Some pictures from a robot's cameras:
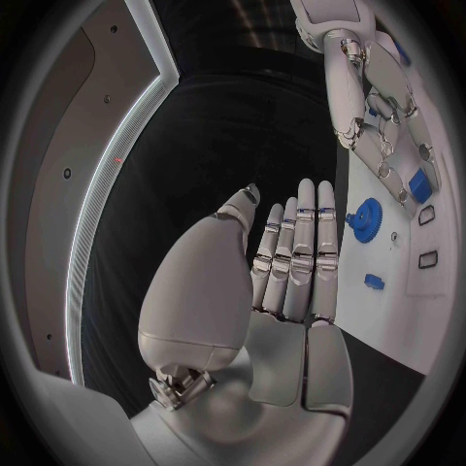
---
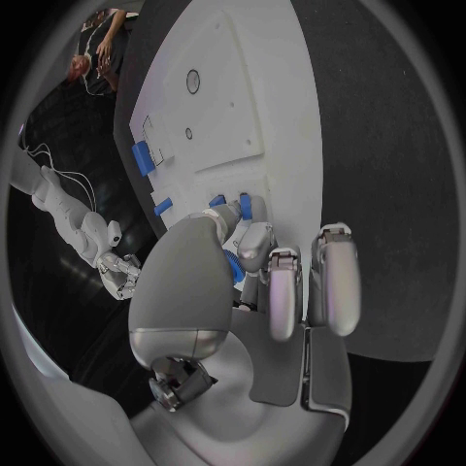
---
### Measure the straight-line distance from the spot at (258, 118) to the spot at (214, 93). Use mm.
Roughly 47mm.

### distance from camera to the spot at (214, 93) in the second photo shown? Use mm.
Roughly 97mm.

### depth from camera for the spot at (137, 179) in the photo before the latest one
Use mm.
Roughly 772mm.

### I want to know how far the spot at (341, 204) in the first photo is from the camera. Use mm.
Roughly 254mm.

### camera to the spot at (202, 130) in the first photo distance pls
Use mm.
Roughly 721mm.

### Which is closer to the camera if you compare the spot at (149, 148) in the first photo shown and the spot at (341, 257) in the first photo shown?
The spot at (341, 257) in the first photo shown.

